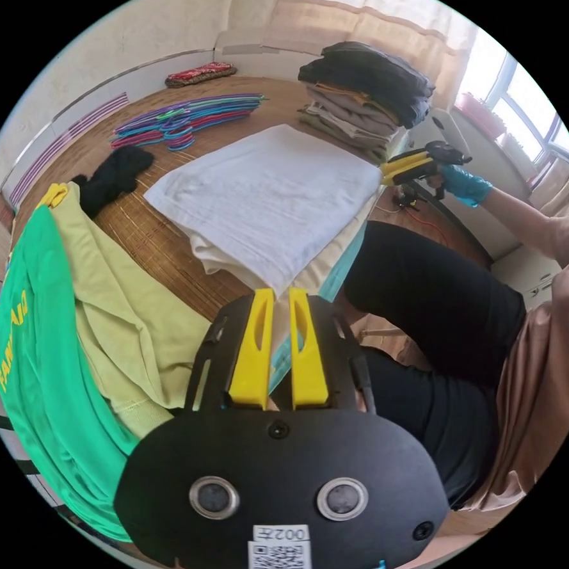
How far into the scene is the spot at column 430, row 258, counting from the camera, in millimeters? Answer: Close to 251 mm.
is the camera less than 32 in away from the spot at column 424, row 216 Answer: Nope.
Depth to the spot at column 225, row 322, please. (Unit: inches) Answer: Maybe 3.6 in.
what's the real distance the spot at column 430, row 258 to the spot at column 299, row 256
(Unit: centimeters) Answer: Just about 23.5 cm.
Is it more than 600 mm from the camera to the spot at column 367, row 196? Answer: Nope.
